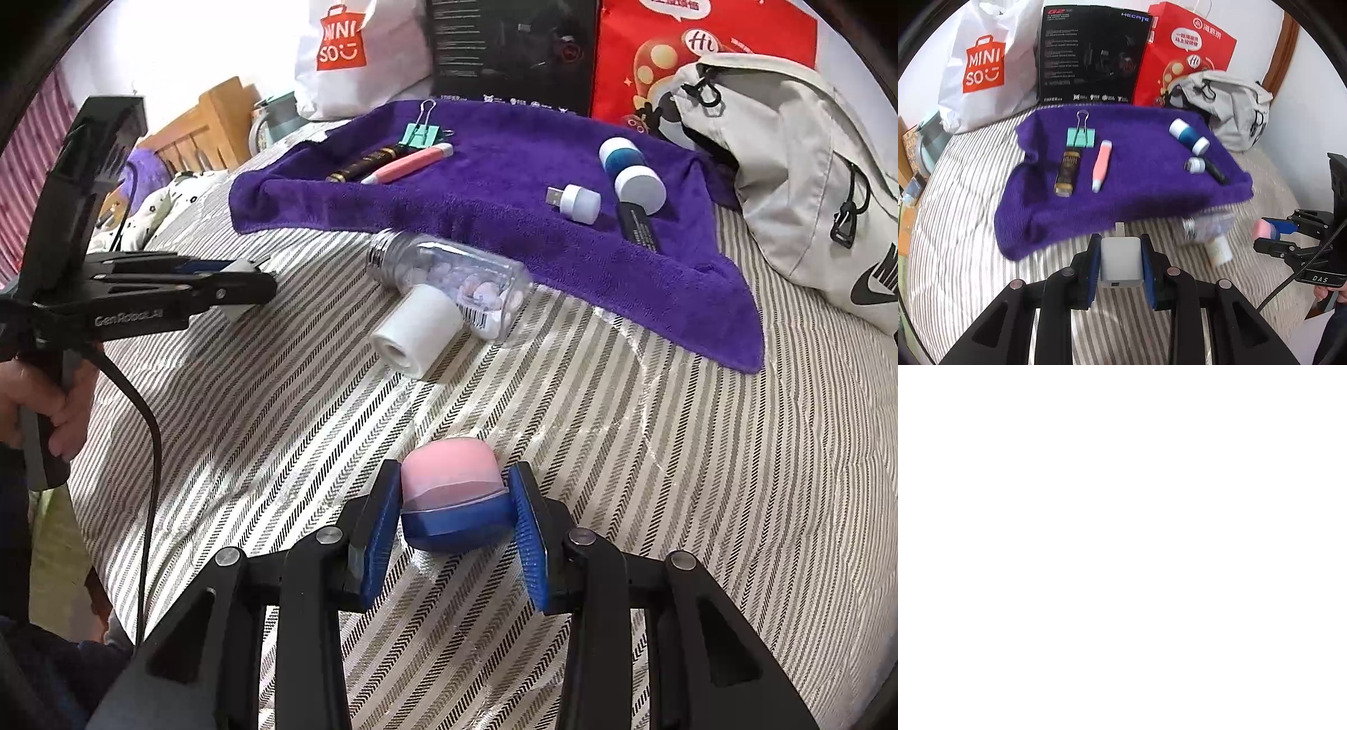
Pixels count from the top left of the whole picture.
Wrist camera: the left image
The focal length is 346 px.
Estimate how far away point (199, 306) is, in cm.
12.8
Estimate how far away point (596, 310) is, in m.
0.166
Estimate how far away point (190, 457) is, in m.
0.141
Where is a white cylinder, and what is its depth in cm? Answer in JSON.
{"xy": [418, 332], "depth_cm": 13.6}
